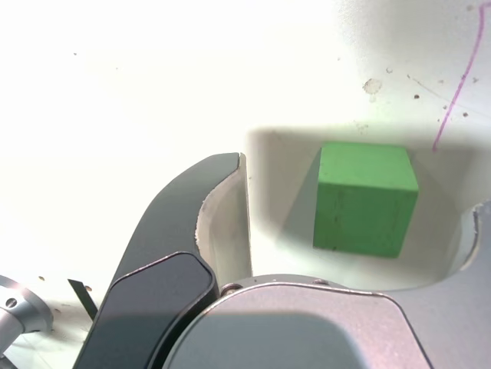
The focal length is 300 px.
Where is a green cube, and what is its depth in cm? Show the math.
Position in the image: (367, 188)
Edges: (318, 193), (414, 204)
Apparent size = sqrt((414 - 318)**2 + (204 - 193)**2) = 97 px
Physical size ~ 3.7 cm
Depth = focal length * physical size / apparent size = 300 * 3.7 / 97 = 11.4 cm
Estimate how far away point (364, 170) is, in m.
0.128
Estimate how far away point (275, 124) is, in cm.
16.0
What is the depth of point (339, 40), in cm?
12.9
